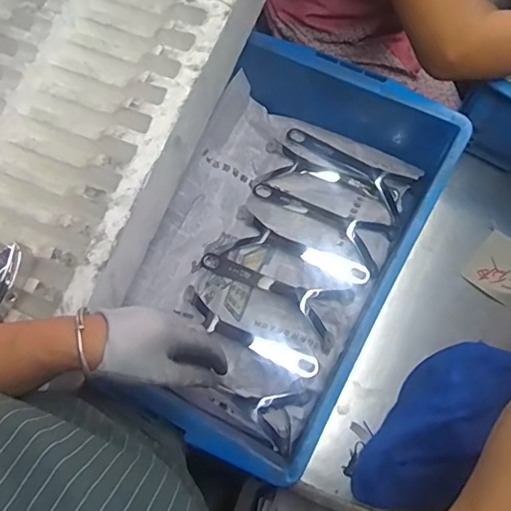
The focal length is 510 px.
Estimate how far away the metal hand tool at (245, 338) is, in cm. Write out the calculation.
Opposite edges: (184, 297), (317, 374)
True size across the view ≈ 21.3 cm
Apparent size = sqrt((317 - 184)^2 + (374 - 297)^2) = 154 px
Depth = focal length * true size / apparent size = 510 * 21.3 / 154 = 70.5 cm
